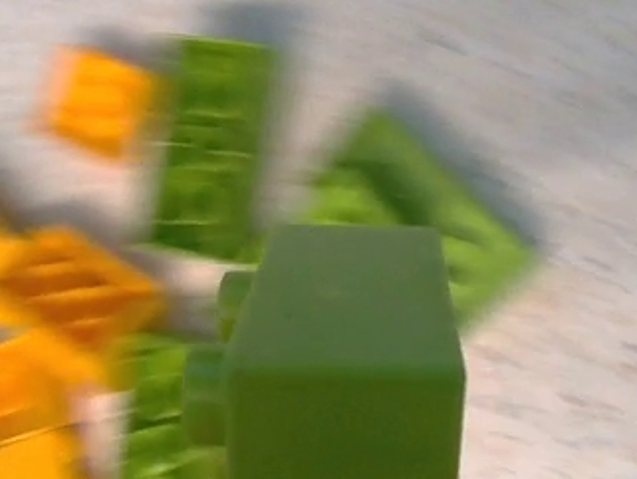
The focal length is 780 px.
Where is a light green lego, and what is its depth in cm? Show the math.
Pixel: (334, 386)
Edge pixels: (229, 468), (457, 468)
Size in the image = 457 - 229 = 228 px
Real size ≈ 1.8 cm
Depth = focal length * real size / size in the image = 780 * 1.8 / 228 = 6.2 cm
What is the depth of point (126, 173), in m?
0.263
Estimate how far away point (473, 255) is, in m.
0.208
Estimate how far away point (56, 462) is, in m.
0.250
